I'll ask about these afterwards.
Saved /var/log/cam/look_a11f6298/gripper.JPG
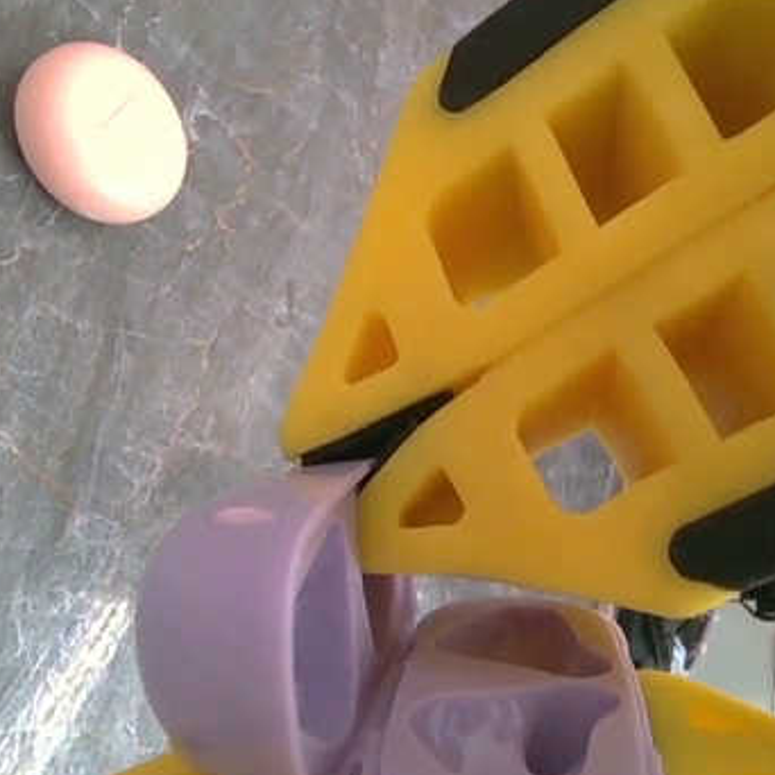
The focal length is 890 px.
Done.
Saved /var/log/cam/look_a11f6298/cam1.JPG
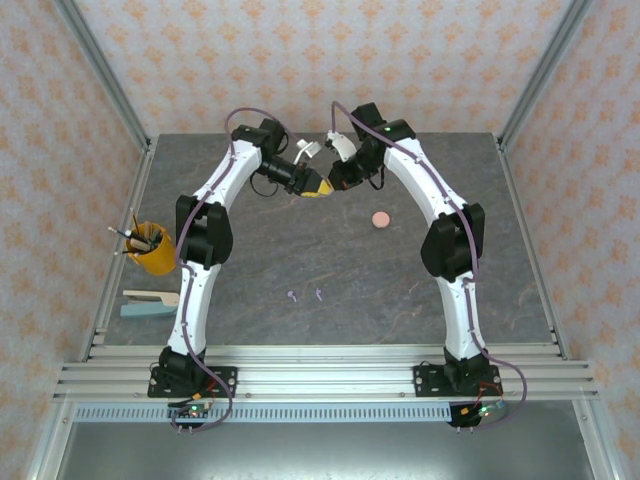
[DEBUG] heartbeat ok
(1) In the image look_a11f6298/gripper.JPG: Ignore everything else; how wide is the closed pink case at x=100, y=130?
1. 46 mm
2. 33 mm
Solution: 1. 46 mm
